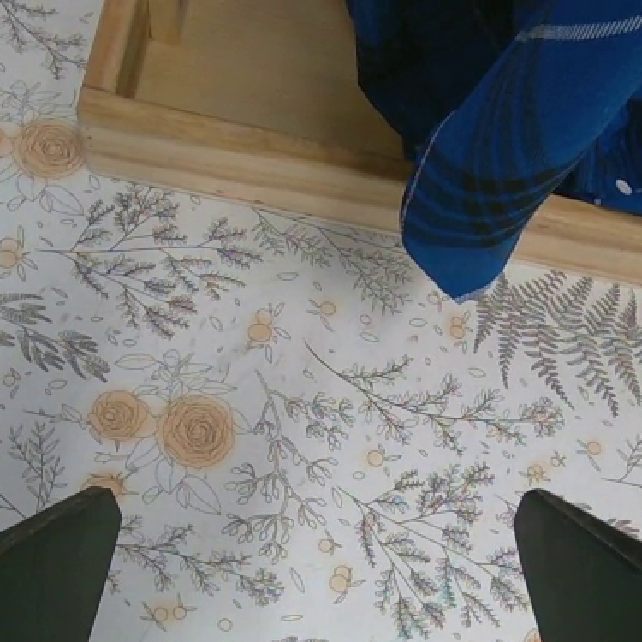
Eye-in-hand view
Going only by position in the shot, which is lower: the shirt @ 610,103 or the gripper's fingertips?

In the shot, the gripper's fingertips appear lower than the shirt @ 610,103.

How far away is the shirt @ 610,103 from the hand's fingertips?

Something like 13.1 centimeters.

